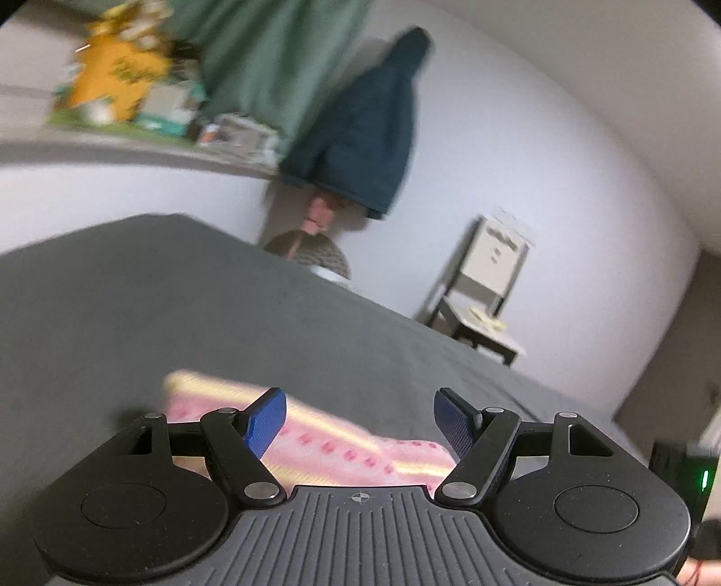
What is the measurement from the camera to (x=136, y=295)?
33.7 cm

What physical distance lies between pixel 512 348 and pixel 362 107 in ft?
4.213

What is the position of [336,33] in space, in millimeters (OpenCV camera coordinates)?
(-78, -1147, 1033)

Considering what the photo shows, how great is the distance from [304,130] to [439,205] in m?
0.844

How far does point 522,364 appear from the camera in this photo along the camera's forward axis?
80.85 inches

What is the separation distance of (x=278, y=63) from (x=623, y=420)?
134.65 inches

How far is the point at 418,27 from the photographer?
47.55 inches

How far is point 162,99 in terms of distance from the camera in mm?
770

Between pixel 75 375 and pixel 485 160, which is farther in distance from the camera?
pixel 485 160

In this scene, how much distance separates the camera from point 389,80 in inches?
48.70

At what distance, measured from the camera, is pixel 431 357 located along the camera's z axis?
0.613 meters

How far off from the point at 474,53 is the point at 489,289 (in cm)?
140.3

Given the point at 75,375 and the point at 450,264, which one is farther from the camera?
the point at 450,264

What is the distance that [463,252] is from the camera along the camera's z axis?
6.044 feet

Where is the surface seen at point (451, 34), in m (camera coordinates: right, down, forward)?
(0.537, -1.578, 1.379)

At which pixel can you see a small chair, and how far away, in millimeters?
(487,293), 1873 millimeters

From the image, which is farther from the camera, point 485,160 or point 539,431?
point 485,160

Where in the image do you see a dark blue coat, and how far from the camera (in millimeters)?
(365,131), 1285 millimeters

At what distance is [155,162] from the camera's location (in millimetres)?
594
